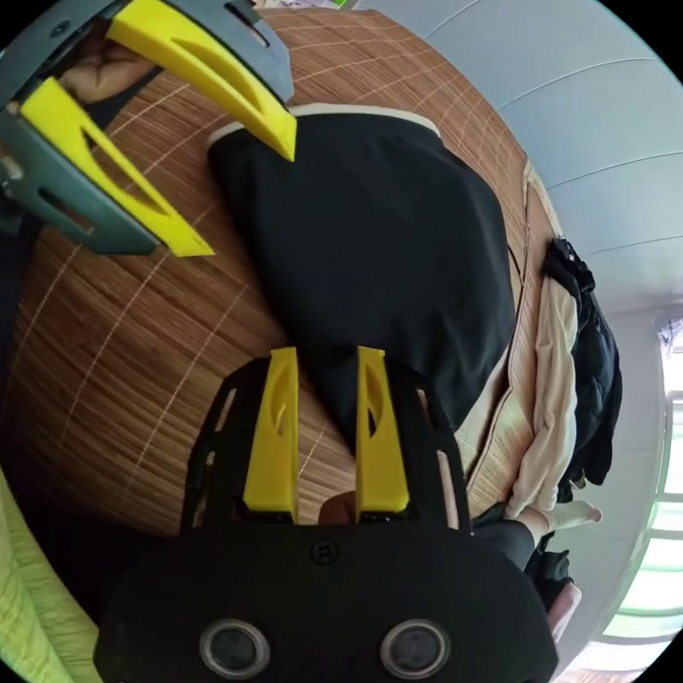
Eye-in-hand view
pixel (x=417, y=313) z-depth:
212 mm
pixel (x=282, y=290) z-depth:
165 mm
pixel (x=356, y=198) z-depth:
186 mm
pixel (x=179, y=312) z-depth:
152 mm
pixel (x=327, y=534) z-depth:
44 mm
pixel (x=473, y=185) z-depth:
237 mm
